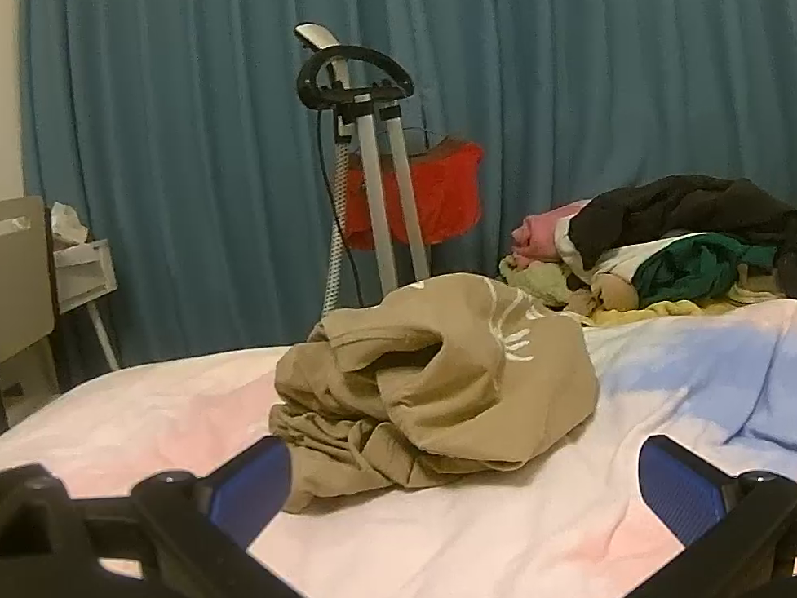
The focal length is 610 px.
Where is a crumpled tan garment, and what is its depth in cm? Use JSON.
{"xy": [432, 390], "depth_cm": 38.8}
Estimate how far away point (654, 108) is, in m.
1.53
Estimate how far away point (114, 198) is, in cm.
169.4
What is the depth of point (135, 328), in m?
1.79
